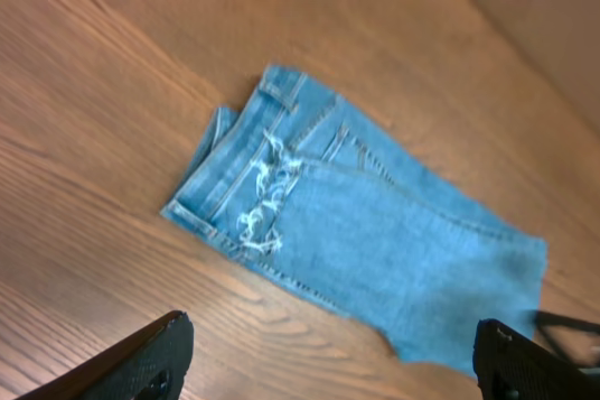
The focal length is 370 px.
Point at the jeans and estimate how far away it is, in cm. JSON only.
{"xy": [306, 195], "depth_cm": 44.1}
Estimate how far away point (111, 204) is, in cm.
38.3
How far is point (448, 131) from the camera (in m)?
0.53
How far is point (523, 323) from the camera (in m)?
0.52
